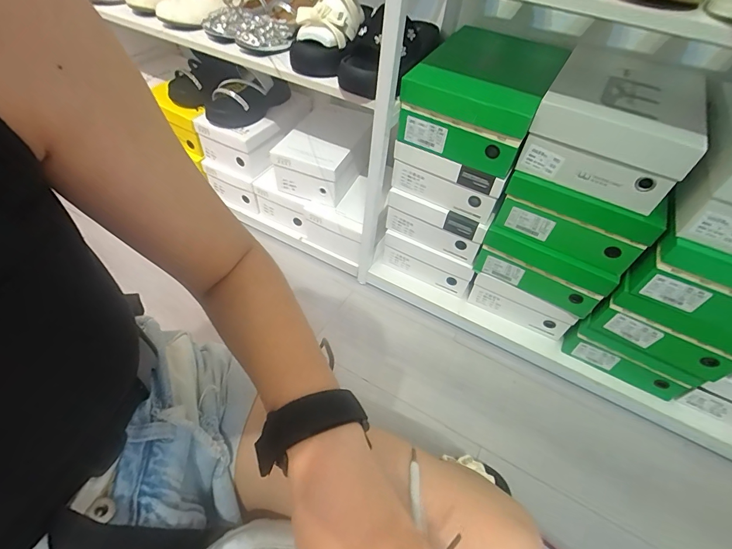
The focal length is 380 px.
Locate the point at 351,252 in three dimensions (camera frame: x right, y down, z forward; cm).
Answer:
(-3.5, -5.5, 92.1)

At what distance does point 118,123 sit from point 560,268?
0.717m

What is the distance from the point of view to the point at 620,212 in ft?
1.981

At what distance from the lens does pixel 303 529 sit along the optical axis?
192mm

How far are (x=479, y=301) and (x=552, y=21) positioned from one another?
55.2cm

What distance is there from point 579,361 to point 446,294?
31.5 cm

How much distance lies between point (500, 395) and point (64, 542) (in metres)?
0.761

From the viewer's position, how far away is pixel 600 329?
2.374ft

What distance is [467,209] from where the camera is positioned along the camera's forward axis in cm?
74.3

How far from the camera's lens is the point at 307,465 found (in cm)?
20.8

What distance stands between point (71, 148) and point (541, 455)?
2.798 ft

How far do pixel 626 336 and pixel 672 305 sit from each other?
0.355 feet

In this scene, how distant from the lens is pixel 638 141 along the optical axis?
0.536 meters

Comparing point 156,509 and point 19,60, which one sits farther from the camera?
point 156,509

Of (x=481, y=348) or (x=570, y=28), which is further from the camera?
(x=481, y=348)

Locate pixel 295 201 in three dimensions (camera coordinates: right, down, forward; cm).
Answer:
(-17.4, -18.1, 92.8)

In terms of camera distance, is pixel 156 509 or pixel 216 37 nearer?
pixel 156 509

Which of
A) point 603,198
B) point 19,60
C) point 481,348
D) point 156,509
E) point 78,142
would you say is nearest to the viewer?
point 19,60

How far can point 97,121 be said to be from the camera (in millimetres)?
168

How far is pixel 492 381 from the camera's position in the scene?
2.720 ft

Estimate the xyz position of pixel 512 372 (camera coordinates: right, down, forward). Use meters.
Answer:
(0.330, 0.222, 0.847)

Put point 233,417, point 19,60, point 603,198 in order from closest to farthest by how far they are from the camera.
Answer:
point 19,60 < point 233,417 < point 603,198

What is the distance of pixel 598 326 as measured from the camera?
720mm
